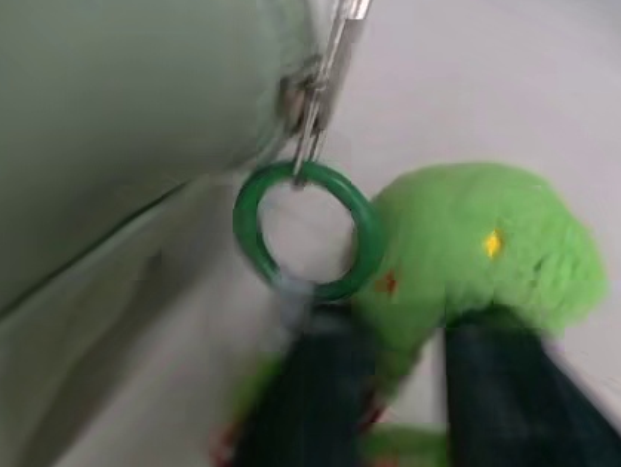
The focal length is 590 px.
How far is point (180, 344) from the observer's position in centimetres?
15.6

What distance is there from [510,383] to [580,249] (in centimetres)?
3.8

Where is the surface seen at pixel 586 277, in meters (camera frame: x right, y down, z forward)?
(0.047, 0.008, 0.097)

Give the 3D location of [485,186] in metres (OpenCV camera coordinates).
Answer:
(0.028, -0.008, 0.094)

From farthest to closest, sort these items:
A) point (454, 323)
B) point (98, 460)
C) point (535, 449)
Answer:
point (98, 460), point (454, 323), point (535, 449)

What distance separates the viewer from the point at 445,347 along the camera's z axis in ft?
0.269

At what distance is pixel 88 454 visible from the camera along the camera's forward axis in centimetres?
13.2

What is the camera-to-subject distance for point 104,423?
0.138 meters

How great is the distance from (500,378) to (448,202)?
0.031 m

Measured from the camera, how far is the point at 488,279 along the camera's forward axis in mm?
89

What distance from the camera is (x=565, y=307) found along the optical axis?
94 mm

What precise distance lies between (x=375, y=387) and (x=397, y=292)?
0.052 ft

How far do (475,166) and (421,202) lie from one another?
1.4cm

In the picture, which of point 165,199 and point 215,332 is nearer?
point 165,199

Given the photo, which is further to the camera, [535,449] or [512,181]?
[512,181]

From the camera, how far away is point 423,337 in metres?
0.088

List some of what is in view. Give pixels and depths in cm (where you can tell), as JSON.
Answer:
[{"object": "green ring", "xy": [309, 229]}, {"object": "green plush keychain", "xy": [483, 257], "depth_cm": 8.9}]

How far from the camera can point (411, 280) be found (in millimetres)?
90
